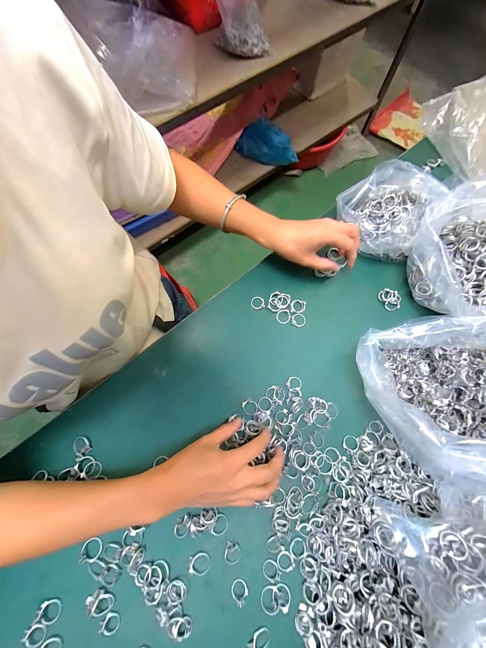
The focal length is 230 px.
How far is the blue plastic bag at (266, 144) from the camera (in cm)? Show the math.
Endpoints: (235, 148), (294, 149)
Real size ≈ 26.6 cm
Apparent size = sqrt((294 - 235)^2 + (149 - 148)^2) = 59 px
Distance = focal length * real size / apparent size = 230 * 26.6 / 59 = 103.7 cm
